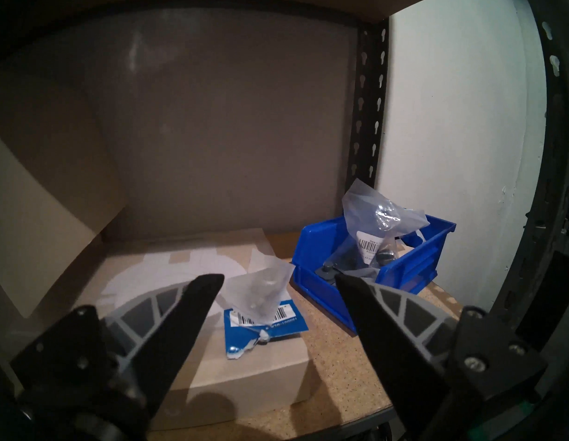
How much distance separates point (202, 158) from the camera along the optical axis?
0.345 meters

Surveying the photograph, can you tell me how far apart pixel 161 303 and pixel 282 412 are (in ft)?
0.407

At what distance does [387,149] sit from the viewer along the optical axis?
1.433 feet

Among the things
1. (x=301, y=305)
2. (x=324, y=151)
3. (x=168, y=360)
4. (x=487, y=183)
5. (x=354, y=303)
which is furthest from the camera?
(x=487, y=183)

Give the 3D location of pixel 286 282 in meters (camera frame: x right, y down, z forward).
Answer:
(0.002, 0.055, 0.198)

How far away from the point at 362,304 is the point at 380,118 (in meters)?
0.360

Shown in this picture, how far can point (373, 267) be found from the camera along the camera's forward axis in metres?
0.241

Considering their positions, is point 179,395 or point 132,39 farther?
point 132,39

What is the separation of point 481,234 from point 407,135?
1.571ft

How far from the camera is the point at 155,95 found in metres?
0.291

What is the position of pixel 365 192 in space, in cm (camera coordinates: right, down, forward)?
(8.9, -3.0, 24.2)

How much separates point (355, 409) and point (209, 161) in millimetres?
352

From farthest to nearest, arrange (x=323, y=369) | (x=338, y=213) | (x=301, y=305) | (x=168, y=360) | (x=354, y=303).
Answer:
(x=338, y=213) > (x=301, y=305) > (x=323, y=369) > (x=354, y=303) > (x=168, y=360)

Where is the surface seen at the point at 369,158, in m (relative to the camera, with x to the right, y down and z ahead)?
(0.153, -0.111, 0.397)

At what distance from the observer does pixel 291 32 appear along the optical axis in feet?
1.008

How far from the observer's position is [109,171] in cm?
27.2

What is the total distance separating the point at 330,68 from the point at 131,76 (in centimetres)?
30.4

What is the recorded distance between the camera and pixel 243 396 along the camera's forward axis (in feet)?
0.413

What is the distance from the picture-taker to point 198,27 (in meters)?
0.269

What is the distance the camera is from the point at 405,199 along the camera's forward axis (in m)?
0.497

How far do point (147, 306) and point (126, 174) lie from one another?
32.1 centimetres

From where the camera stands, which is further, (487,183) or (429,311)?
(487,183)

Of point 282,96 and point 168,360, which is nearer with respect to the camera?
point 168,360
